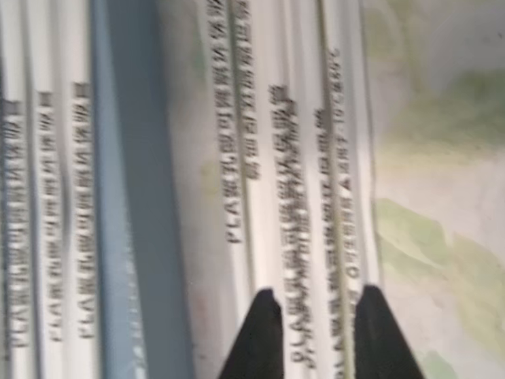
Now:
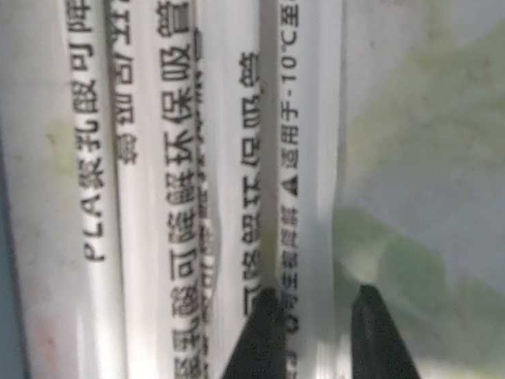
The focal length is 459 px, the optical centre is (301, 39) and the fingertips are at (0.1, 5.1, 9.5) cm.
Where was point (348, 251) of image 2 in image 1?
[382, 225]
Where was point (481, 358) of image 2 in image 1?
[475, 291]
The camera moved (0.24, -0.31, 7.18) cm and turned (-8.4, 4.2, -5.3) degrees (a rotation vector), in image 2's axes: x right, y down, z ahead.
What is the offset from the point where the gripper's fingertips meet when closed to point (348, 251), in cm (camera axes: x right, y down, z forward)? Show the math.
Match in image 1: (382, 225)
Lens distortion: small
Without the rotation = (382, 225) rotated by (8.4, -4.2, 5.3) degrees = (331, 154)
Parallax in y = 154 - 251 = -97 px
Pixels from centre = 154 - 39 = 115 px
Depth = (focal length * move down - pixels from centre * move ahead) / parallax = (459 * (-0.31) - 115 * 7.18) / (-97) = (-142.29 - 825.7) / (-97) = -967.99 / (-97) = 10.0 cm
Right of the camera ≈ 1.0 cm
Down from the camera ≈ 4.3 cm
From the fingertips = (right, down, depth) - fingertips = (1.0, 4.3, 10.0) - (0.1, 5.1, 9.5) = (0.9, -0.8, 0.5) cm
Is that point where the fingertips would close? maybe
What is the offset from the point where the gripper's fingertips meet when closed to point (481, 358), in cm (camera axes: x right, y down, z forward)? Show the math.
Match in image 1: (475, 291)
Lens distortion: small
Without the rotation = (475, 291) rotated by (8.4, -4.2, 5.3) degrees = (409, 217)
Parallax in y = 217 - 358 = -141 px
Pixels from centre = 217 - 39 = 178 px
Depth = (focal length * move down - pixels from centre * move ahead) / parallax = (459 * (-0.31) - 178 * 7.18) / (-141) = (-142.29 - 1278.04) / (-141) = -1420.33 / (-141) = 10.1 cm
Right of the camera ≈ 4.0 cm
Down from the camera ≈ 6.5 cm
From the fingertips = (right, down, depth) - fingertips = (4.0, 6.5, 10.1) - (0.1, 5.1, 9.5) = (3.9, 1.4, 0.6) cm
Is that point where the fingertips would close? maybe
